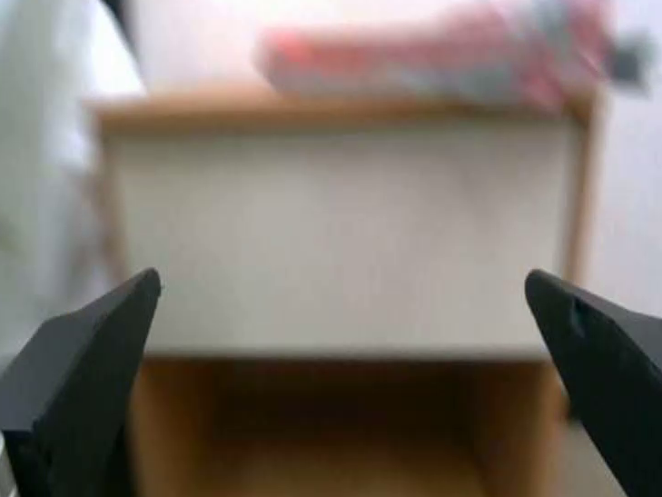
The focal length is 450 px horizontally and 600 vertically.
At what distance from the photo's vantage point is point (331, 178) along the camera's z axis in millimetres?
334

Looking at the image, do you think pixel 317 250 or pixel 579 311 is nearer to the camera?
pixel 579 311

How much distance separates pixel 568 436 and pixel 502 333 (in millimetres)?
497

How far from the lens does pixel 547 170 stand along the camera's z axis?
337mm

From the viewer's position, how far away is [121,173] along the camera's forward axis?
33.4 cm

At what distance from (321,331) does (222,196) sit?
11.6 centimetres

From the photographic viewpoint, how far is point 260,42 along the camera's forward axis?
62.3 cm

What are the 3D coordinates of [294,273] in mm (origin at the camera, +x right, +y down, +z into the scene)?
(-30, 15, 356)

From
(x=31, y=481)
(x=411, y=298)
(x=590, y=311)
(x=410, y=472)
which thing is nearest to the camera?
(x=31, y=481)

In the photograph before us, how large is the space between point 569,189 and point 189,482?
0.476m

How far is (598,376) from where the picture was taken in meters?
0.095

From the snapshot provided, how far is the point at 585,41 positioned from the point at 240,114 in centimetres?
22.6

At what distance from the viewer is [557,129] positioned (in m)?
0.328

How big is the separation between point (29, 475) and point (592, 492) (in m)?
0.771

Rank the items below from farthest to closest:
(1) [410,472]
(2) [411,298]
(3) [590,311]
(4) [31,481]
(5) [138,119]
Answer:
1. (1) [410,472]
2. (2) [411,298]
3. (5) [138,119]
4. (3) [590,311]
5. (4) [31,481]

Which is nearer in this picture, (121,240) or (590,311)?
(590,311)

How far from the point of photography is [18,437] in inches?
2.73

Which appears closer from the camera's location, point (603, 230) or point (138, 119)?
point (138, 119)

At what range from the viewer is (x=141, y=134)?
0.325 meters

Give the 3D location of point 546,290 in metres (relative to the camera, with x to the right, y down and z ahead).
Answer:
(0.053, 0.008, 0.113)

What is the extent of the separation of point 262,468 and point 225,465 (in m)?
0.050

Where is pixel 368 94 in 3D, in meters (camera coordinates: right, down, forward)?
(0.025, -0.080, 0.311)

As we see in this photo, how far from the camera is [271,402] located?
0.680m
